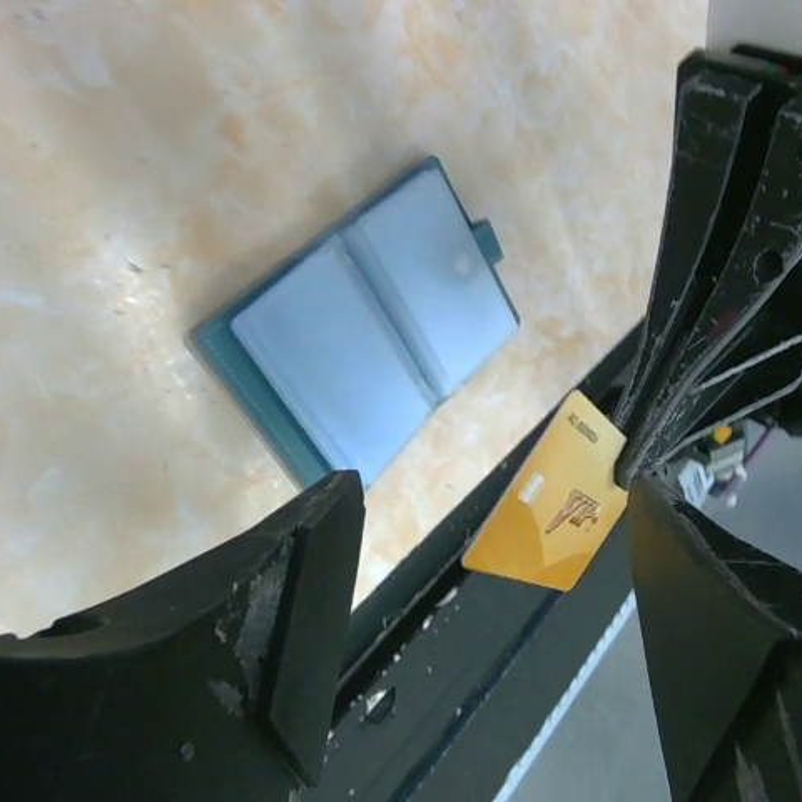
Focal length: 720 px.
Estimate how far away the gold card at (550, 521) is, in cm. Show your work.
True size ≈ 5.4 cm
Edges: (513, 578), (613, 426)
Size in pixels = √((613 − 513)² + (578 − 426)²) = 182 px
Depth = focal length × true size ÷ size in pixels = 720 × 5.4 ÷ 182 = 21.4 cm
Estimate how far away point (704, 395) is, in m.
0.236
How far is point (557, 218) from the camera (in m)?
0.445
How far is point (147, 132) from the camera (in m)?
0.270
